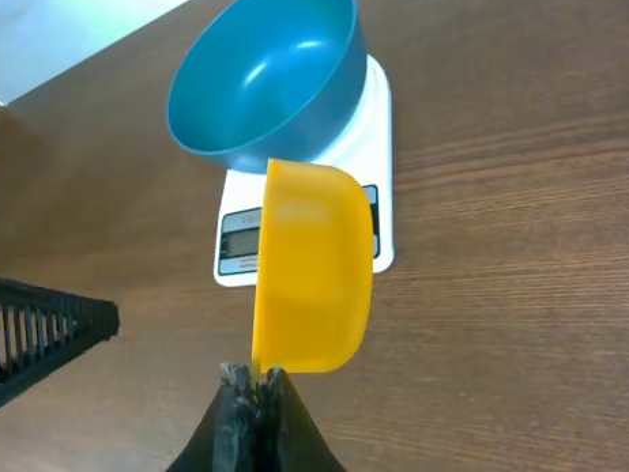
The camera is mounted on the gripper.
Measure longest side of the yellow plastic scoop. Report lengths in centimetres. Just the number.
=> 5.1
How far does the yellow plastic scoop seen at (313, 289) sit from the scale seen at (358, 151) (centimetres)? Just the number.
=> 25.3
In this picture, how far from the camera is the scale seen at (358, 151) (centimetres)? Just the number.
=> 33.7
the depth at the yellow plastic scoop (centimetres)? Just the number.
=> 10.2
